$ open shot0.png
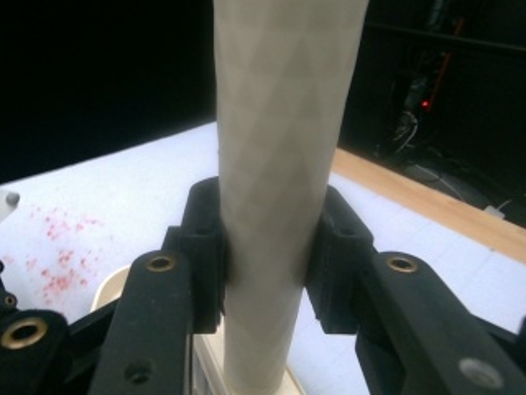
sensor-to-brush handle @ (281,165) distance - 0.068 m
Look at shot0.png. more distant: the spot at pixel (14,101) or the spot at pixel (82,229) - the spot at pixel (14,101)
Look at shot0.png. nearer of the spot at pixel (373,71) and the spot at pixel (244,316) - the spot at pixel (244,316)
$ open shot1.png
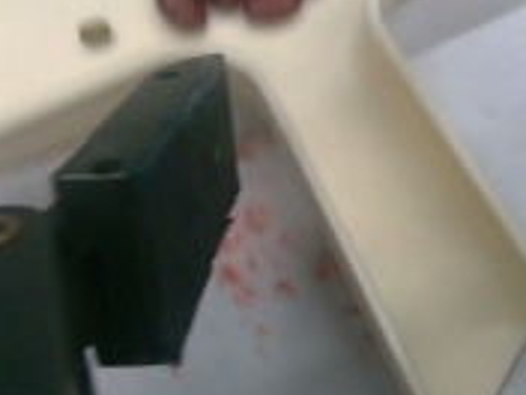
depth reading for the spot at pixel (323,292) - 0.123 m
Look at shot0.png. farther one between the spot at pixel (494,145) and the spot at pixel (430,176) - the spot at pixel (430,176)
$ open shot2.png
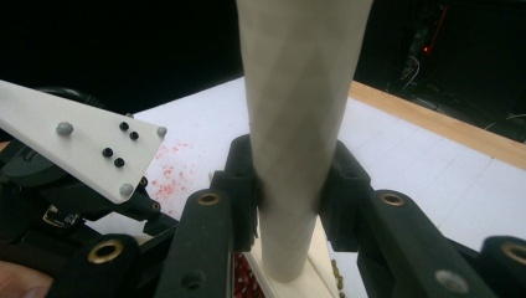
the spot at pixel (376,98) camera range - 0.481 m
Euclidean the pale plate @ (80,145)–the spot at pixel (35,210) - 0.051 m
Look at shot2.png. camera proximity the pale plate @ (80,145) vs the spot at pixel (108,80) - the pale plate @ (80,145)
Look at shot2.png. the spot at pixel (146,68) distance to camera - 0.957 m
